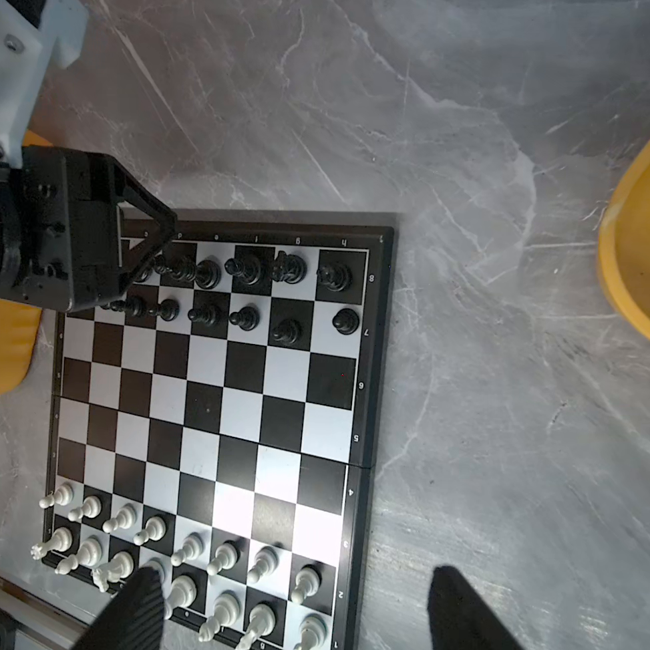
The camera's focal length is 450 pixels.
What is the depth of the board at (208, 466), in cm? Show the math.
Physical span ≈ 28.0 cm
Opposite edges: (194, 629), (231, 223)
Span in the image = √((231 - 194)² + (629 - 223)²) = 408 px
Distance = focal length × physical span / span in the image = 450 × 28.0 / 408 = 30.9 cm
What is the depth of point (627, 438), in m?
0.25
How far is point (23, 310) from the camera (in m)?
0.39
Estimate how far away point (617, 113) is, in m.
0.25
